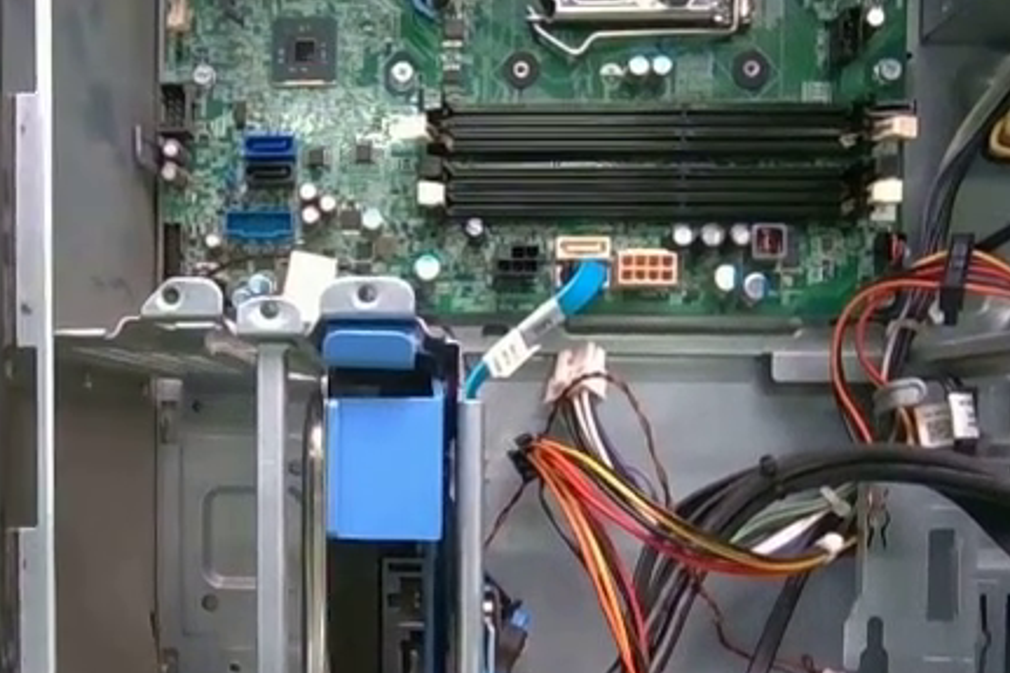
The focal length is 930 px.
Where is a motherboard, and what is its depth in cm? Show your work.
Location: (462, 92)
Edge pixels: (160, 104), (901, 104)
Size in the image = 901 - 160 = 741 px
Real size ≈ 23.7 cm
Depth = focal length · real size / size in the image = 930 · 23.7 / 741 = 29.7 cm
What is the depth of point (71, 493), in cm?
24.0
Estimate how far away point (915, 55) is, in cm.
31.0
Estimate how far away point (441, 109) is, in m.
0.295
